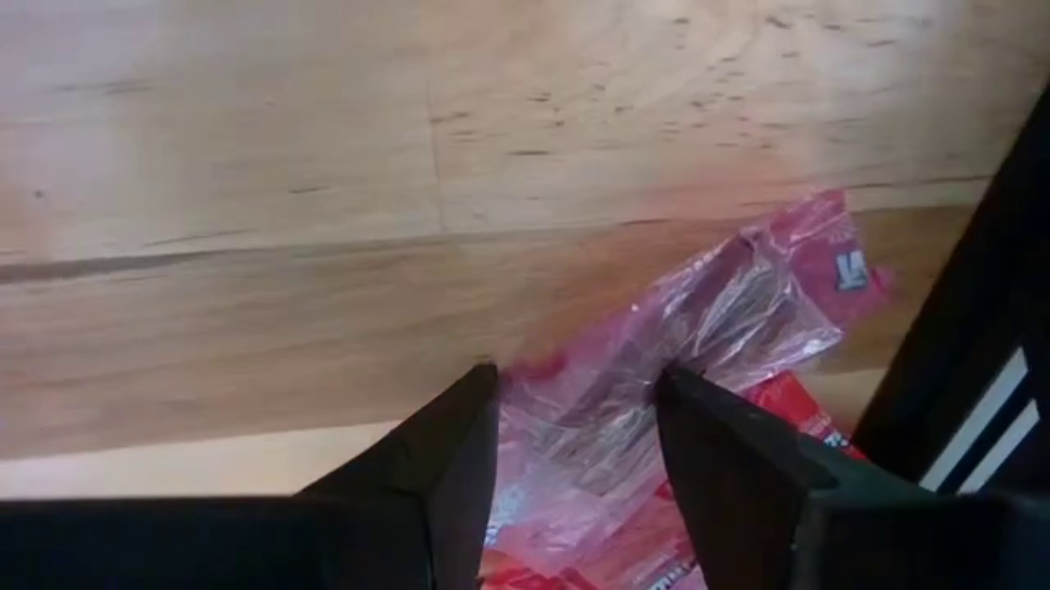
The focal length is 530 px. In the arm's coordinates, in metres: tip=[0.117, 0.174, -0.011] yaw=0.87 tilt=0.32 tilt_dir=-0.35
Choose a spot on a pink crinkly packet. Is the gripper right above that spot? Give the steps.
Pink crinkly packet: at (688, 353)
Spot straight below the gripper: (587, 387)
Gap right in the image ≈ 0.019 m
Gap up in the image ≈ 0.008 m
Image right, in the arm's axes = (cos(yaw), sin(yaw)) = (cos(0.87), sin(0.87)) = (0.645, 0.764)
Image up, in the arm's axes = (-sin(yaw), cos(yaw)) = (-0.764, 0.645)
Move = gap right · image right + gap up · image up = 0.019 · (0.645, 0.764) + 0.008 · (-0.764, 0.645) = (0.006, 0.020) m
New position = tip + move = (0.117, 0.174) + (0.006, 0.020) = (0.123, 0.194) m
Distance to move = √(0.006² + 0.020²) = 0.021 m
Lined up (within 0.02 m)? 0.021 ≥ 0.02, so no
